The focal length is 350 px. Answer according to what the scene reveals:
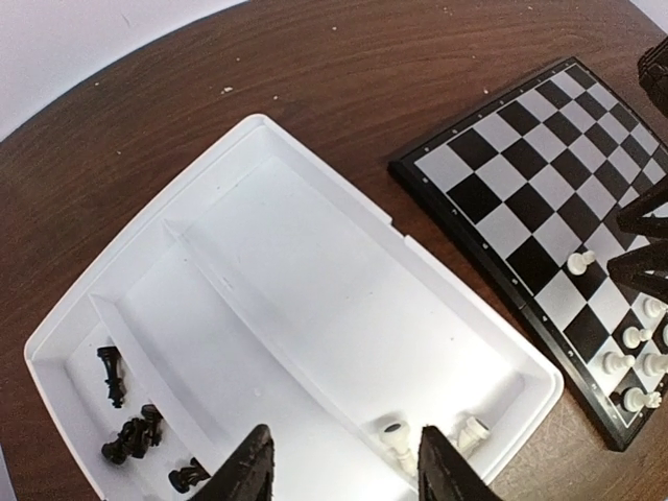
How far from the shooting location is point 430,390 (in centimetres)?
21.0

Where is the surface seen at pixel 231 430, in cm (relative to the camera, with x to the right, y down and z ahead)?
(-7.5, 11.3, 20.7)

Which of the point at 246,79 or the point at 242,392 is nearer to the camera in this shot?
the point at 242,392

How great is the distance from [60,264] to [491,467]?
380 mm

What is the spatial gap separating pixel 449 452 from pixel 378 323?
0.152m

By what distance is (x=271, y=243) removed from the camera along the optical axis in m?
0.248

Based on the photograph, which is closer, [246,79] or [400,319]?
[400,319]

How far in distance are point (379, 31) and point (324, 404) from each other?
366 millimetres

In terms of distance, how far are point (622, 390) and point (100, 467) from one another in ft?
1.223

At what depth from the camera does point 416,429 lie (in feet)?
0.663

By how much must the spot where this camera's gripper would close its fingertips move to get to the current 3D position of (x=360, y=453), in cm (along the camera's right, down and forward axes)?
(1.0, 6.9, 10.6)

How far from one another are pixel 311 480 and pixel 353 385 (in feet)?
0.228

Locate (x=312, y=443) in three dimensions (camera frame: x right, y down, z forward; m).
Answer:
(-0.020, 0.116, 0.203)

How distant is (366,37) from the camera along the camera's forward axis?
32.6 cm

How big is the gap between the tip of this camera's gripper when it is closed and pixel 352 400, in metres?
0.123

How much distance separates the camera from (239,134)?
23.7cm

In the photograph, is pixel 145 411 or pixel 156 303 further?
pixel 156 303

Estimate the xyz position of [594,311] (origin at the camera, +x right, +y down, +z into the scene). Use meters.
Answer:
(0.180, 0.036, 0.206)

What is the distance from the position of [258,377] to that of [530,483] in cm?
20.4

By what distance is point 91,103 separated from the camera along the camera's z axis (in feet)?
1.079

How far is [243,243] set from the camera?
0.818ft

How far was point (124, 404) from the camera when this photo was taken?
213 millimetres

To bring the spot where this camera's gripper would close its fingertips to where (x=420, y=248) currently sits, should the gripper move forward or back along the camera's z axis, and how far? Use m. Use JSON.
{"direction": "forward", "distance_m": 0.109}

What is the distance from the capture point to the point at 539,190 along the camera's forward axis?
0.238 m

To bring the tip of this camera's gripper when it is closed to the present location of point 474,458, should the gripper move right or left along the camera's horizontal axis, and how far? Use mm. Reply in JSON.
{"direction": "right", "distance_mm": 78}
